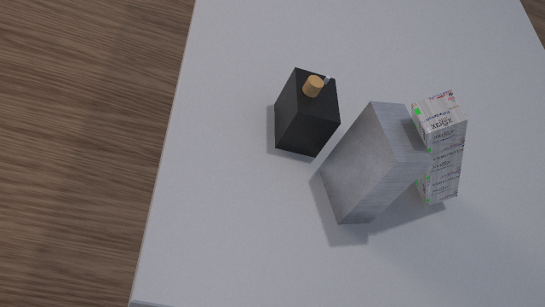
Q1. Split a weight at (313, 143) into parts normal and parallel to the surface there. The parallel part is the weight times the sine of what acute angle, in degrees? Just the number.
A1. 90

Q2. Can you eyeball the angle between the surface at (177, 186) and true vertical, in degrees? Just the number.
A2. 90

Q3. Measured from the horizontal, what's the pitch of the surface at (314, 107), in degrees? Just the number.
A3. 0

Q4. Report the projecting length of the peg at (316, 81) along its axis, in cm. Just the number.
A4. 1.8

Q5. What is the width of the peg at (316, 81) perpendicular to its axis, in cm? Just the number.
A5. 2.1

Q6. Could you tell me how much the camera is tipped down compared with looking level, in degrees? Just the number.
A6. 47

